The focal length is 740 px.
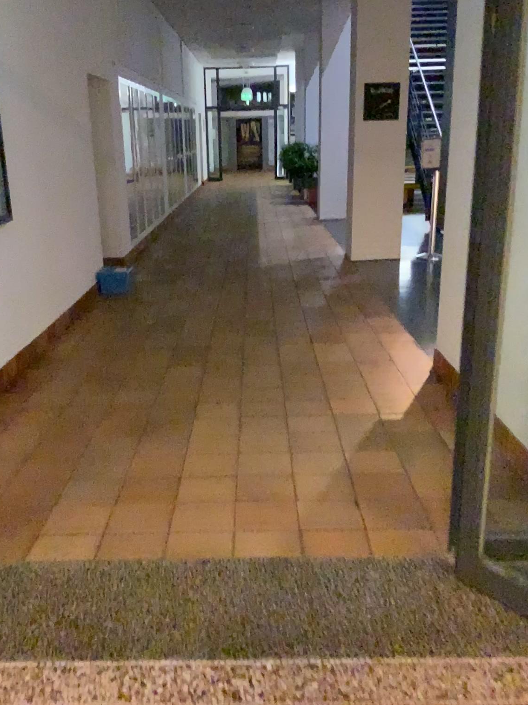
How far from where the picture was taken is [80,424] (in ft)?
12.7

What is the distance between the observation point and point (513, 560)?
2.50m

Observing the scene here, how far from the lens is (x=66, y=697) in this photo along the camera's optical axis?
6.49 feet

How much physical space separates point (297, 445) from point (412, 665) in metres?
1.55

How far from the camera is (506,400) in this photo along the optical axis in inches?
134

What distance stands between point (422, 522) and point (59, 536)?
1.38 metres

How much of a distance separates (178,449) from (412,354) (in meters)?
2.01

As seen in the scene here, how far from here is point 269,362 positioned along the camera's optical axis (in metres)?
4.86

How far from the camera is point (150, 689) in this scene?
6.59ft

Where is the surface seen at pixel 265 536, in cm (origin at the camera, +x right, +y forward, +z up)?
(1, 275, -68)

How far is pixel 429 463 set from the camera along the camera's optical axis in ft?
11.0

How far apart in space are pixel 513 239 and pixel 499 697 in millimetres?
1931

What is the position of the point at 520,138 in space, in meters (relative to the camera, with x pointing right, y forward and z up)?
(1.05, 3.08, 0.87)

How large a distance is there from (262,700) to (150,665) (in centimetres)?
35

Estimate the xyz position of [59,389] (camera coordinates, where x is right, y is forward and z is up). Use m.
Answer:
(-1.22, 4.41, -0.22)

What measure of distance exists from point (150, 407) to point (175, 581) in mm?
1717

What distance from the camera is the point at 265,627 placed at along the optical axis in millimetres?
2261

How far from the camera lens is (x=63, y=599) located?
2.39 meters
